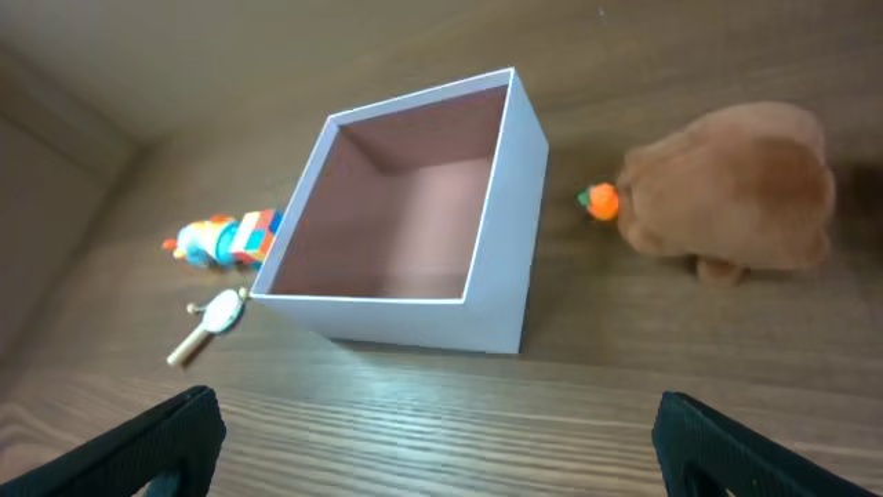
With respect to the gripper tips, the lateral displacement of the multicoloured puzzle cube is 0.19 m left.
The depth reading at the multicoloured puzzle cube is 0.47 m.
